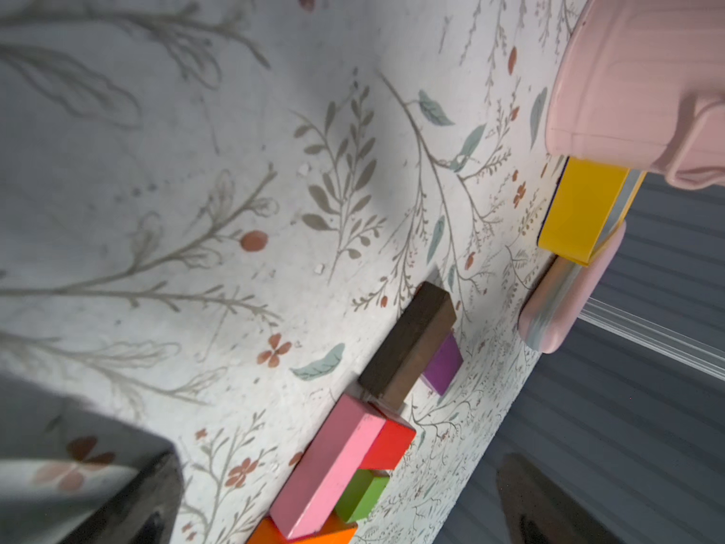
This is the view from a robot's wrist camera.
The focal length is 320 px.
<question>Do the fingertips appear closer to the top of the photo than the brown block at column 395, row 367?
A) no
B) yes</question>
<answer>A</answer>
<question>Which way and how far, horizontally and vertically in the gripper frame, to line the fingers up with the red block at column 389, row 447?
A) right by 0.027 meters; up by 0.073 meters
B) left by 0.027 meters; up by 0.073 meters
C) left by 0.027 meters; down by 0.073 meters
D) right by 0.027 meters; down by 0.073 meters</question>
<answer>D</answer>
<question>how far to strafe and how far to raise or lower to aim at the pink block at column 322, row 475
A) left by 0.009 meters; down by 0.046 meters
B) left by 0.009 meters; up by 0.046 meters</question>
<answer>A</answer>
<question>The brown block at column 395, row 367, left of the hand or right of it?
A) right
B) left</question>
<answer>A</answer>
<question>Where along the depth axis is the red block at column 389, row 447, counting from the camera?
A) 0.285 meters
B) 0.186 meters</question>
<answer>B</answer>
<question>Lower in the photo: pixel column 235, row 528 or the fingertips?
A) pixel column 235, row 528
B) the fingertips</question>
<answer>A</answer>
